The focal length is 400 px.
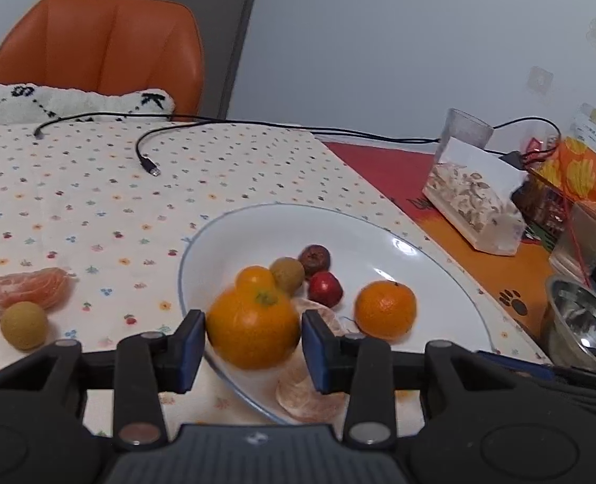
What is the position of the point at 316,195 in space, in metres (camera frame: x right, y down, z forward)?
(0.021, -0.052, 0.431)

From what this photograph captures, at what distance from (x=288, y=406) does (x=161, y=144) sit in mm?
348

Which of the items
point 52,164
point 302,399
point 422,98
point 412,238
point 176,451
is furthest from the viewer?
point 422,98

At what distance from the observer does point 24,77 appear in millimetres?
614

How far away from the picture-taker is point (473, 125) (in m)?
0.517

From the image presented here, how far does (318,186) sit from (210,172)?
4.96 inches

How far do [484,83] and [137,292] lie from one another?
2.916 ft

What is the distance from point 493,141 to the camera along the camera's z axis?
0.799m

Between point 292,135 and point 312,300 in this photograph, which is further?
point 292,135

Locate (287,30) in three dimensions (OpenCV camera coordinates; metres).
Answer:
(-0.023, -0.820, 1.374)

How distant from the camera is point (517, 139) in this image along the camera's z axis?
752mm

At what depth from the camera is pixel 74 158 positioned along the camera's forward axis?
345mm

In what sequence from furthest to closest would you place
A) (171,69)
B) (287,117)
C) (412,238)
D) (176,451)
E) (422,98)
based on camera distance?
(287,117) → (422,98) → (171,69) → (412,238) → (176,451)

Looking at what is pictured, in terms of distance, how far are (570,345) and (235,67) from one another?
1791 mm

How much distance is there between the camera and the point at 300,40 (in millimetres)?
1323

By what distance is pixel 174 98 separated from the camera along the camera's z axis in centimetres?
71.4

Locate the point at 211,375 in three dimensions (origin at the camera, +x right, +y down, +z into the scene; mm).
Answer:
(-46, 73, 202)

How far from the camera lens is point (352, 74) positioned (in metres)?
1.148

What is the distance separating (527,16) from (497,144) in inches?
12.53

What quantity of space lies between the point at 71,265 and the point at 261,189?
217mm

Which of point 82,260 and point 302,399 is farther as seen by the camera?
point 82,260

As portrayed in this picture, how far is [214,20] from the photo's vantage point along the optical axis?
1521 millimetres
